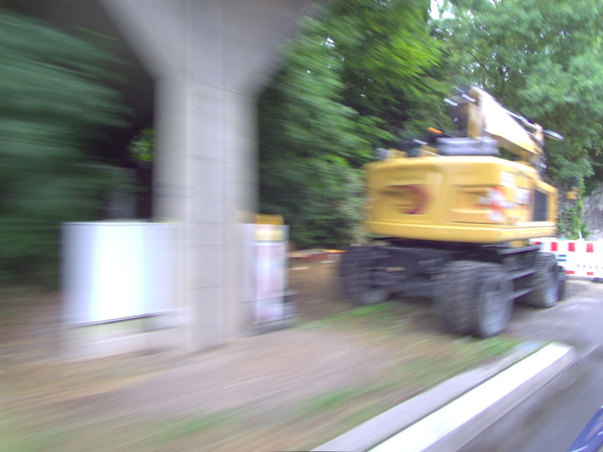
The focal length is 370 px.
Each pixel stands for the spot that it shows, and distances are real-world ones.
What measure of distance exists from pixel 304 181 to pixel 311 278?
242cm

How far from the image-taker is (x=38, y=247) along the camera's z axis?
5682mm

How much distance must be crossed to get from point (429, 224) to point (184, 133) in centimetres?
363

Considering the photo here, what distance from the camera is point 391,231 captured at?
19.8 feet

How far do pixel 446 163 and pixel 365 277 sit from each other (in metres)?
2.40

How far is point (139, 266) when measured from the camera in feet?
14.8

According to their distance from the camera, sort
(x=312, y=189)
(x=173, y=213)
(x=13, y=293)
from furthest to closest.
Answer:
(x=312, y=189) → (x=13, y=293) → (x=173, y=213)

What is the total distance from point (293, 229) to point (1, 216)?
626cm

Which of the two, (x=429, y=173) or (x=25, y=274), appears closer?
(x=429, y=173)

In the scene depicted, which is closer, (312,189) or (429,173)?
(429,173)

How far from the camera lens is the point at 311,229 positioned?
10.7m

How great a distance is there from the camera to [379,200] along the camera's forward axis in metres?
6.30

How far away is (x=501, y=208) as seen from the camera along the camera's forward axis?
17.2ft

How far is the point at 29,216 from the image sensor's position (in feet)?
16.7

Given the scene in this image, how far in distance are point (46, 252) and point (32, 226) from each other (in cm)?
63

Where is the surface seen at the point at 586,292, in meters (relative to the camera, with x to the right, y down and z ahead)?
(6.29, 1.41, 8.07)

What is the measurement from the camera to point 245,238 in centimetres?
476

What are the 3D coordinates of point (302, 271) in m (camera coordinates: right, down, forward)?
(0.04, 0.96, 8.36)

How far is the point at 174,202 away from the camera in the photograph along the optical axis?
175 inches

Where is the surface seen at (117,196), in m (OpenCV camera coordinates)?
(-3.65, -0.56, 7.54)

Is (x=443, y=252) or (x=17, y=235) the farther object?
(x=443, y=252)

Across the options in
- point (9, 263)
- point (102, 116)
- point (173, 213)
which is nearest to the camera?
point (102, 116)

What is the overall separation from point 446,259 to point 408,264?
59 centimetres
